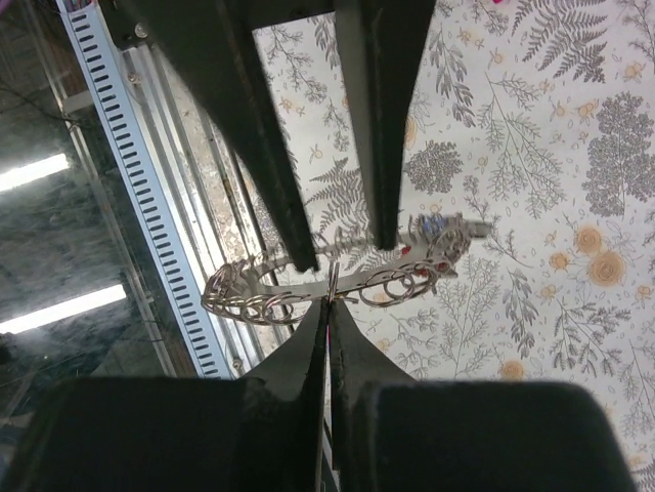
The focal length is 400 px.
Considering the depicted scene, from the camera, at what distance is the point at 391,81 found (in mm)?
86

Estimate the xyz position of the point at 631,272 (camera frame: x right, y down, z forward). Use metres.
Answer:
(0.345, 0.025, 0.454)

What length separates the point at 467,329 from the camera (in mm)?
475

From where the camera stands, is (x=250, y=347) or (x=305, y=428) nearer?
(x=305, y=428)

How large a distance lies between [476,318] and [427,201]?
0.15 meters

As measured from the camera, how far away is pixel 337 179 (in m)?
0.45

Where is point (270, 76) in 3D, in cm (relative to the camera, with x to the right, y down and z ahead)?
(-6.6, -19.0, 43.5)

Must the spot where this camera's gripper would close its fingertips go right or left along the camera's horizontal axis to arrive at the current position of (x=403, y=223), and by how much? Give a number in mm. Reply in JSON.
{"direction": "right", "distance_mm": 83}

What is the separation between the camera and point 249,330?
1.599 feet

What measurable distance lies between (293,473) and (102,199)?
49.6 centimetres

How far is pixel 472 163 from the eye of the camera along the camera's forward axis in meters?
0.44

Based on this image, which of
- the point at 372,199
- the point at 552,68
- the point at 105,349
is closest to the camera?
the point at 372,199

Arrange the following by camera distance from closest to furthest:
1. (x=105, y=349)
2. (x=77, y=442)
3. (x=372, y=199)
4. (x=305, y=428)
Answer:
(x=77, y=442) → (x=305, y=428) → (x=372, y=199) → (x=105, y=349)

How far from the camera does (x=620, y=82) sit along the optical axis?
0.42m

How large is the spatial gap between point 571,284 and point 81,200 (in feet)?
1.91

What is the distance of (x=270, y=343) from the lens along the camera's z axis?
1.603 ft

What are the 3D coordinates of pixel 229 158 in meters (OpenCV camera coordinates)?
(-0.115, -0.104, 0.452)

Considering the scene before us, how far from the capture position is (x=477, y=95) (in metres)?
0.43

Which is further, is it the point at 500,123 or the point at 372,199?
the point at 500,123

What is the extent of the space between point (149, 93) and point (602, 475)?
0.51m

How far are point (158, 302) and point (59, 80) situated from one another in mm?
276

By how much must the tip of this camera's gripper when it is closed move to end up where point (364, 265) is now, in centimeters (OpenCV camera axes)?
(4.0, -0.1, 31.7)

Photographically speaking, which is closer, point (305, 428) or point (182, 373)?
point (305, 428)

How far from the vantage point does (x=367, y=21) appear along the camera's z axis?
0.255 feet

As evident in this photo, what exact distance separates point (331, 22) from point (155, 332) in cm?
41.3

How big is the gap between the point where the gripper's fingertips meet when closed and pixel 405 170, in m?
0.33

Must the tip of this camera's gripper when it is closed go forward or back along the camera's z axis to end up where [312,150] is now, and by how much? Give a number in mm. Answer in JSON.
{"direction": "forward", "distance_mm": 298}
